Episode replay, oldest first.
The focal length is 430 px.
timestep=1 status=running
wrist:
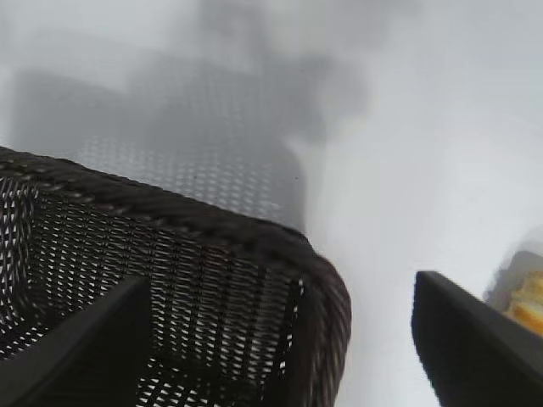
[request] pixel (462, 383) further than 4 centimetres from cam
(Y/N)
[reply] Y.
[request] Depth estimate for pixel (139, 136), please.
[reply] Approximately 36.6 centimetres.
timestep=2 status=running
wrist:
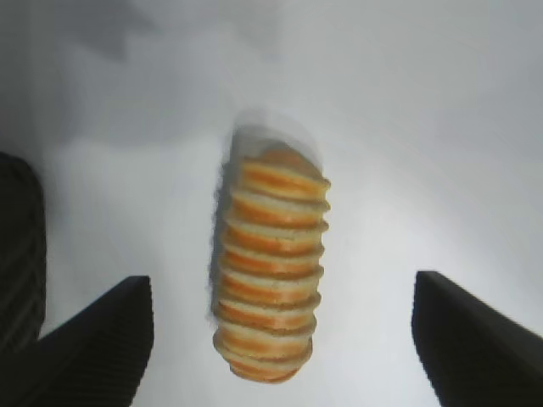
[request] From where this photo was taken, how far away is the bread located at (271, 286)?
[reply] Approximately 19.7 centimetres.
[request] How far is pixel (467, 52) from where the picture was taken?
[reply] Approximately 21.0 centimetres.
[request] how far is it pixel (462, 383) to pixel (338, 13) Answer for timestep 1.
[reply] Approximately 29.2 centimetres.
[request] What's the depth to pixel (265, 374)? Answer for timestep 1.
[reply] Approximately 33.2 centimetres.
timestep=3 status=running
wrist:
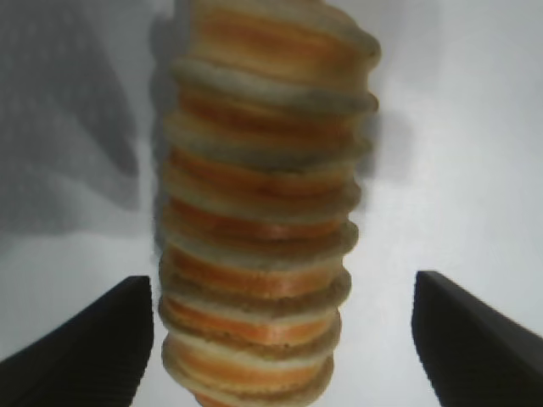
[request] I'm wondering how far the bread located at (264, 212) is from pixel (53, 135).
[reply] Approximately 7.3 centimetres.
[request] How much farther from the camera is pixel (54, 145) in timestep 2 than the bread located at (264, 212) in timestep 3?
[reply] 11.9 centimetres.
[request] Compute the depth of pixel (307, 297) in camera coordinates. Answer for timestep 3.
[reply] Approximately 10.4 centimetres.
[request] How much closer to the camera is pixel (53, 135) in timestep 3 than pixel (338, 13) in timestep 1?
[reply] 19.9 centimetres.
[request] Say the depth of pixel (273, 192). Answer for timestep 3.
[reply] Approximately 9.8 centimetres.
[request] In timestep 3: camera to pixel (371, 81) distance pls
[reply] Approximately 12.7 centimetres.
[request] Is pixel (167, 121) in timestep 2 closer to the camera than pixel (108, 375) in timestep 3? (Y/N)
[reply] N.
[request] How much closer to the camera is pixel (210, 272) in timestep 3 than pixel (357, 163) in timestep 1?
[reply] 22.0 centimetres.
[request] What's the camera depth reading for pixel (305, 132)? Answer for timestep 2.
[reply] Approximately 21.9 centimetres.
